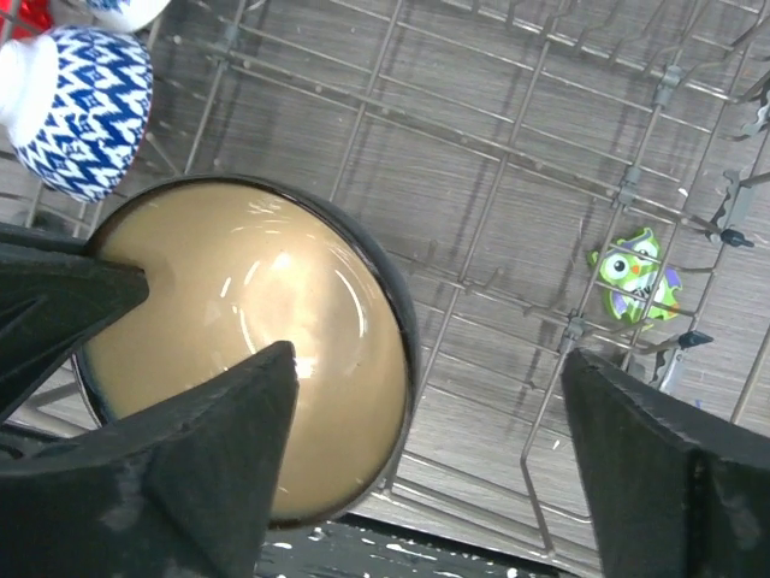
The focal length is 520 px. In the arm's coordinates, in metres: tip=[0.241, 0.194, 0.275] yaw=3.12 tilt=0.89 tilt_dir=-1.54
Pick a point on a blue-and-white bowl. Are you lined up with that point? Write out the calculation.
Blue-and-white bowl: pixel (67, 96)
Spot straight below the gripper: (453, 322)
Error right in the image ≈ -0.216 m
Error up in the image ≈ 0.132 m
Image right, in the arm's axes = (cos(yaw), sin(yaw)) = (cos(3.12), sin(3.12)) = (-1.000, 0.022)
Image up, in the arm's axes = (-sin(yaw), cos(yaw)) = (-0.022, -1.000)
Move = error right · image right + error up · image up = -0.216 · (-1.000, 0.022) + 0.132 · (-0.022, -1.000) = (0.213, -0.137) m
Target = tip + move = (0.241, 0.194) + (0.213, -0.137) = (0.454, 0.057) m
Distance to move = √(0.213² + (-0.137)²) = 0.253 m
Lined up (within 0.02 m)? 0.253 ≥ 0.02, so no
